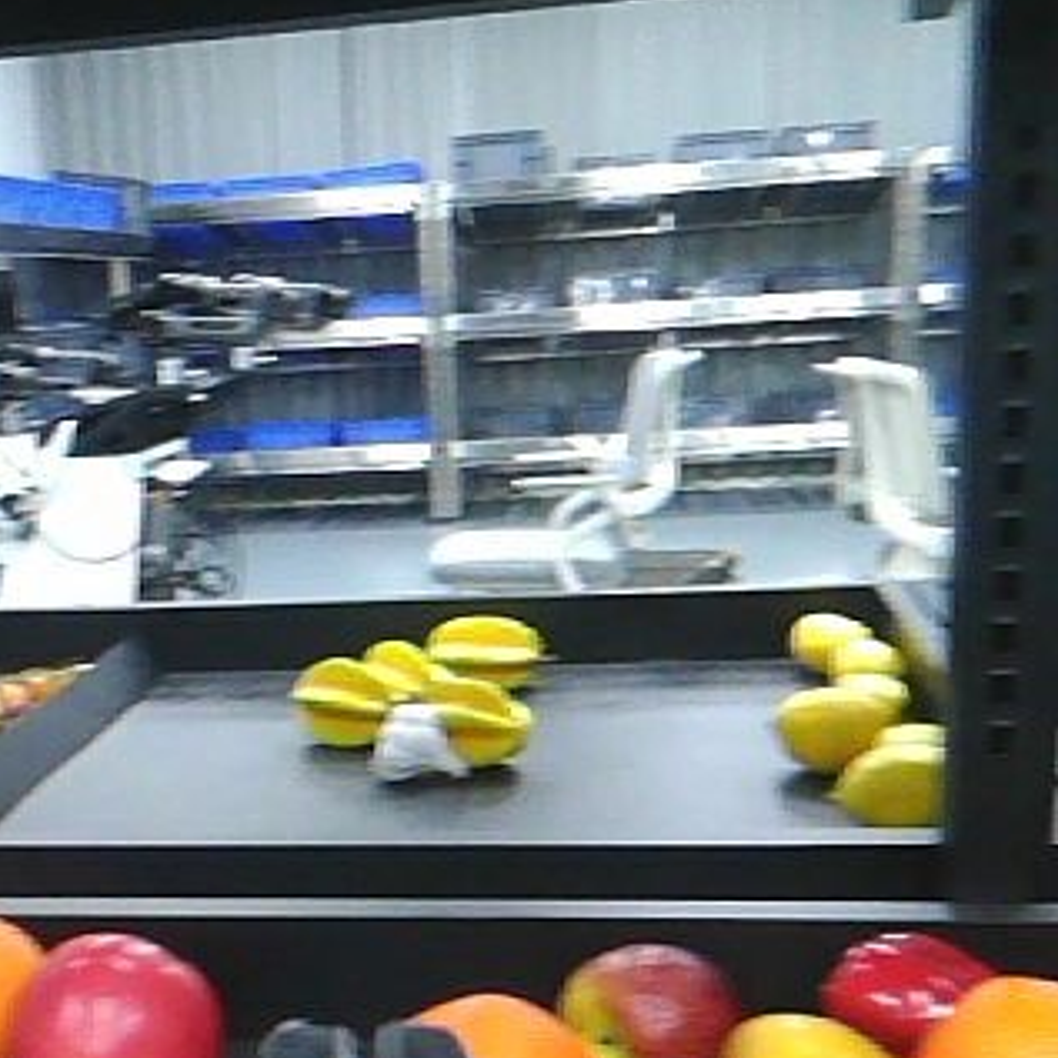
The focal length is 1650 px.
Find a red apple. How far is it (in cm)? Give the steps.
Pixel: (108, 1039)
Edges: (8, 1044), (225, 1044)
Apparent size = 225 − 8 = 217 px
Actual size ≈ 9.5 cm
Distance = focal length × actual size ÷ apparent size = 1650 × 9.5 ÷ 217 = 72.2 cm
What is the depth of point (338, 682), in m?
1.364
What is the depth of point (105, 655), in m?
1.538
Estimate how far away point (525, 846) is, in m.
0.913
